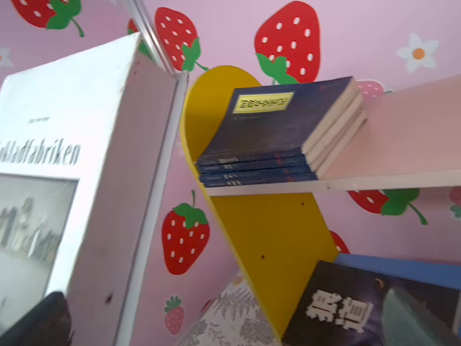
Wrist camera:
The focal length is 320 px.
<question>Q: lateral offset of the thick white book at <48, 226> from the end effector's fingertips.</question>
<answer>9.4cm to the left</answer>
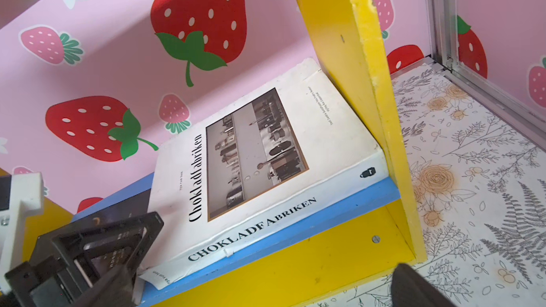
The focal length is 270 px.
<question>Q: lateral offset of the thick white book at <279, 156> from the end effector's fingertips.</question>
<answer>2.2cm to the right</answer>
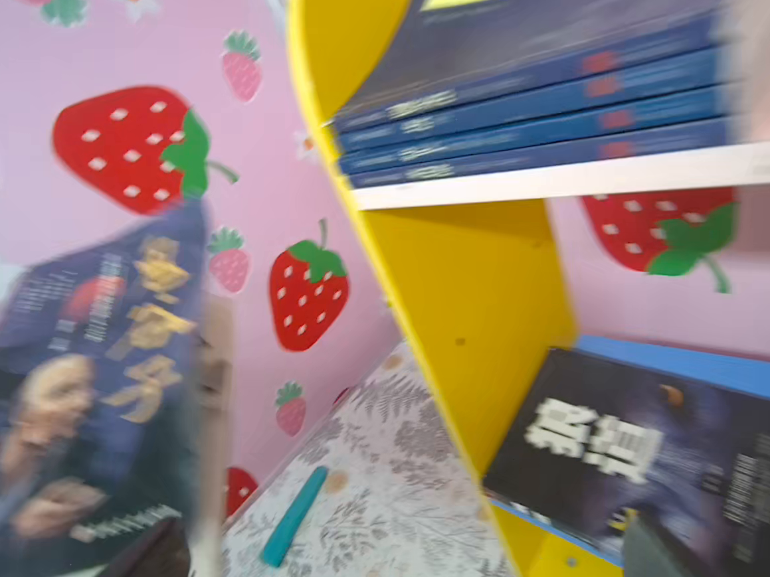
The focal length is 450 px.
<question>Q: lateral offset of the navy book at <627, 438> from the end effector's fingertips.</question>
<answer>17.7cm to the right</answer>
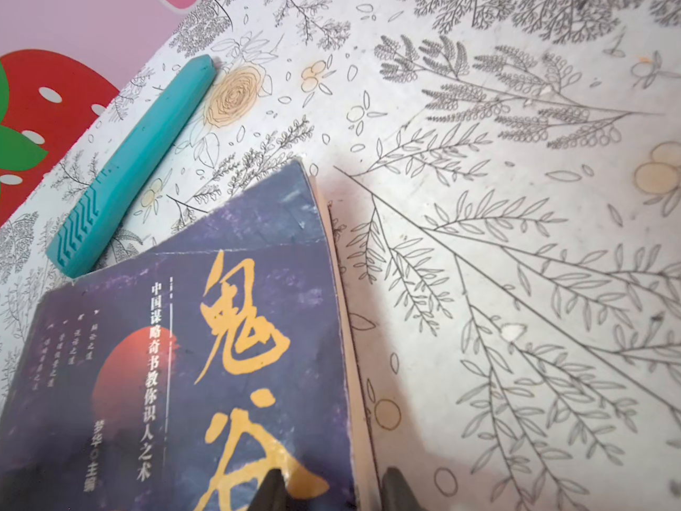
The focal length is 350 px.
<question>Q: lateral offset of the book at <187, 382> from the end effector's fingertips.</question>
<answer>4.9cm to the left</answer>
